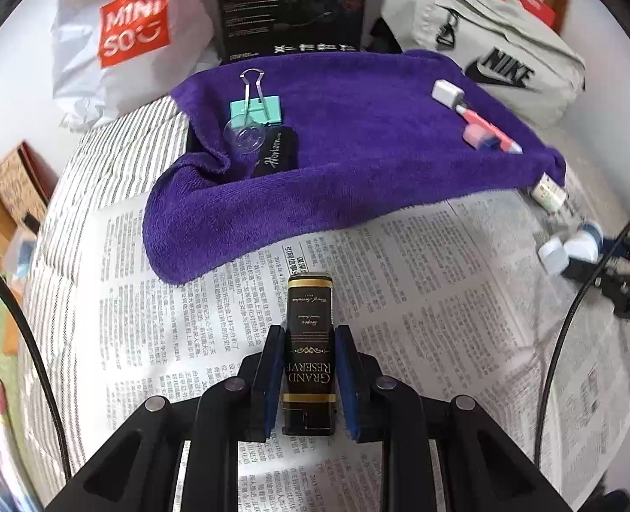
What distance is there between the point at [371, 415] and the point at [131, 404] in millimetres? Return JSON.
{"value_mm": 121}
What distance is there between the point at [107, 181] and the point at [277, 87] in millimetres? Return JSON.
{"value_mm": 197}
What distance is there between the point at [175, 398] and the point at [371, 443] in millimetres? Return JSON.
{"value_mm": 97}
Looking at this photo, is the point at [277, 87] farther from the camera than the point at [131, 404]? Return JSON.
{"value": true}
